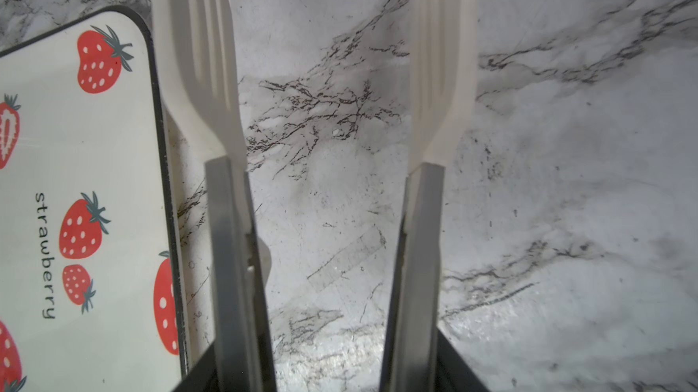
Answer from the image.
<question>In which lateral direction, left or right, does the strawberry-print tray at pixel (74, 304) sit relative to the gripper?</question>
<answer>Left.</answer>
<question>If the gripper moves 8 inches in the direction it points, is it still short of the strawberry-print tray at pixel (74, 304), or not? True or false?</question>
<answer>False.</answer>
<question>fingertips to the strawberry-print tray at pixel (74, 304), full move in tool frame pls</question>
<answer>Left by 9.2 inches, then down by 4.6 inches, then forward by 3.7 inches.</answer>
